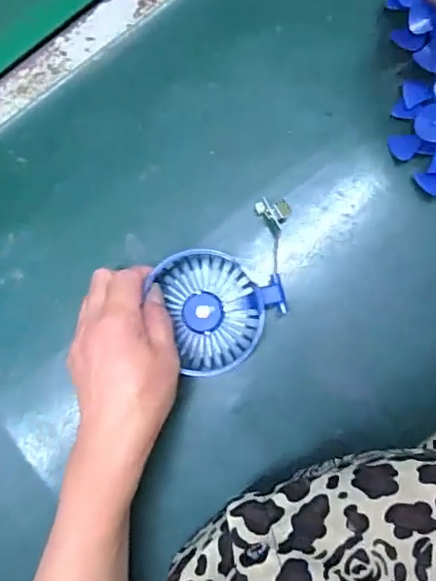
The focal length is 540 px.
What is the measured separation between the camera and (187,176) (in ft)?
1.41

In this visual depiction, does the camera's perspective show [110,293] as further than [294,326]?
No

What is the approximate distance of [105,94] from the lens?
1.430 ft

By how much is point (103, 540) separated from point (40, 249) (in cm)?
21.9

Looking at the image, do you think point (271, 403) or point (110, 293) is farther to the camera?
point (271, 403)

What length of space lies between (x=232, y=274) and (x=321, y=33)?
0.21 metres

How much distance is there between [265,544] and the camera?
0.30 m

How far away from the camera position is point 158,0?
43.3 centimetres

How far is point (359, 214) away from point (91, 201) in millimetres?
216

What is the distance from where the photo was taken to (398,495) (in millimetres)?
278

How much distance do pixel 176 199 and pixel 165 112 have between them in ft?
0.24

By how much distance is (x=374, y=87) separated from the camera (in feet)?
1.37

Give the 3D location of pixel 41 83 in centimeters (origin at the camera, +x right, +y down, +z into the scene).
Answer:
(-14.8, -17.5, 44.0)

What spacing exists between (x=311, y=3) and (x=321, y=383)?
1.004 ft

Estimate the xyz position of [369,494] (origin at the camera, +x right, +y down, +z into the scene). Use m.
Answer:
(0.077, 0.103, 0.285)

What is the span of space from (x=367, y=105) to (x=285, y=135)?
7.0 centimetres

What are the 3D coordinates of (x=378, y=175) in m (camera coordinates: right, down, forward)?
(0.127, -0.091, 0.416)

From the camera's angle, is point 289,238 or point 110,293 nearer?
point 110,293

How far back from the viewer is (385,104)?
0.41 m

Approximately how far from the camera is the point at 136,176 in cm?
43.3

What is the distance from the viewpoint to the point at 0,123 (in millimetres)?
440
